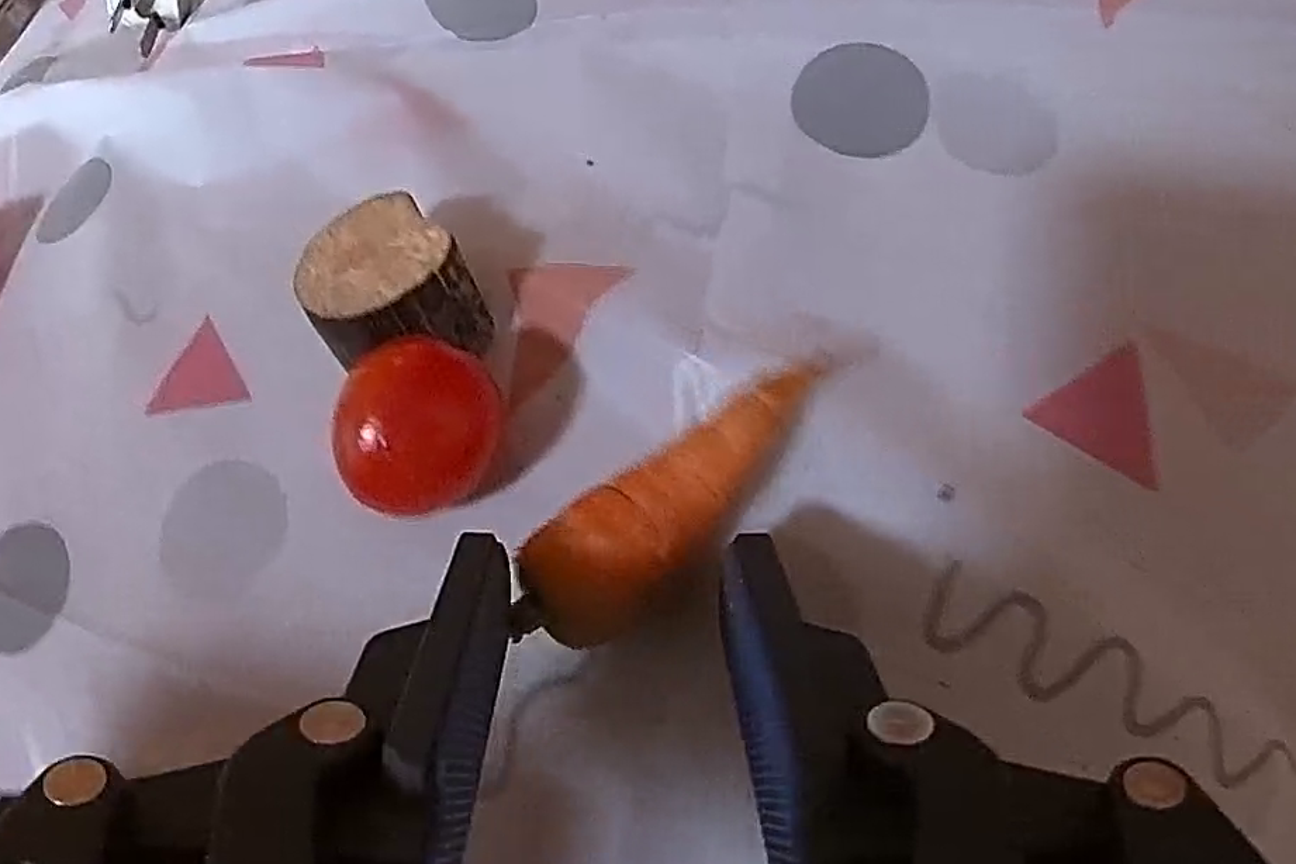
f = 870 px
Operator: Left or right: which way does the carrot travel to reach the red tomato located at column 417, row 414 in this shot?
Robot: Left
Operator: In this image, would the cloth located at column 1246, row 161 be right or left of the carrot?
Robot: Right
Operator: Which direction in the image, down or up, should the carrot be moved toward the cloth located at column 1246, row 161?
Robot: Up
